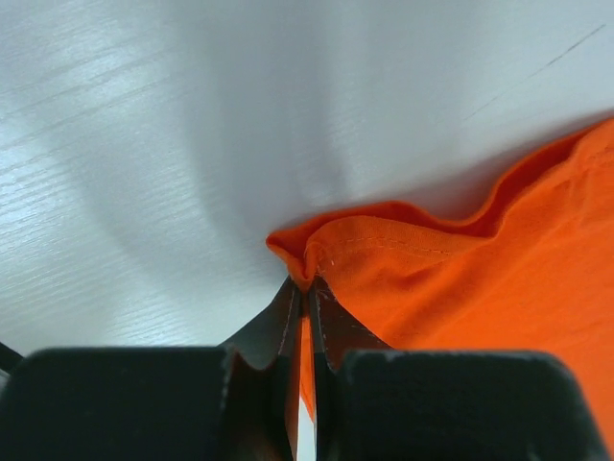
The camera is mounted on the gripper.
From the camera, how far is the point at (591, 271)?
Around 6.9 in.
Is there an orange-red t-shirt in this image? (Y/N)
Y.
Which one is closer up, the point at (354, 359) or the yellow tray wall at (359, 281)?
I can't tell, because I don't see any yellow tray wall.
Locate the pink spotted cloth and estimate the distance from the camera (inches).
I can't tell, because I don't see any pink spotted cloth.
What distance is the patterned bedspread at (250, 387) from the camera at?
No patterned bedspread in view, so I can't say.
